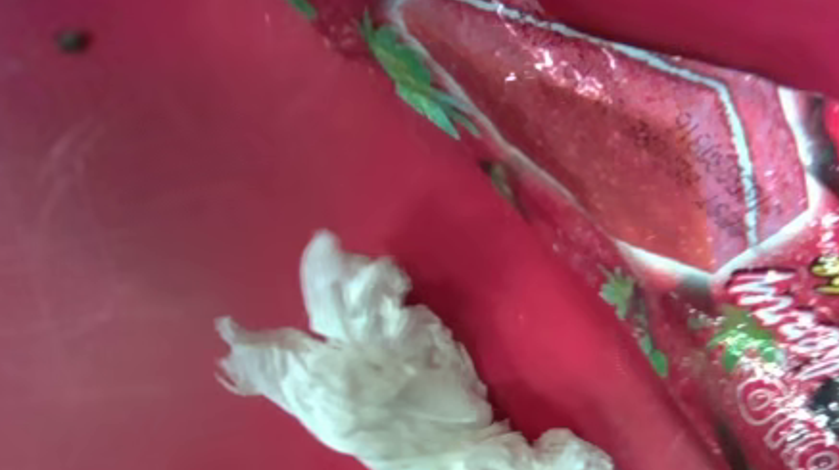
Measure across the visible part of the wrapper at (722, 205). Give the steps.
Actual size ≈ 3.9 cm
Edges: (610, 306), (836, 104)
Size in the image = √((836 - 610)² + (306 - 104)²) = 303 px
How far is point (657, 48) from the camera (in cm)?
8.6
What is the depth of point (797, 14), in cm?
8.6
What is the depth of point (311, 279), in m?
0.096
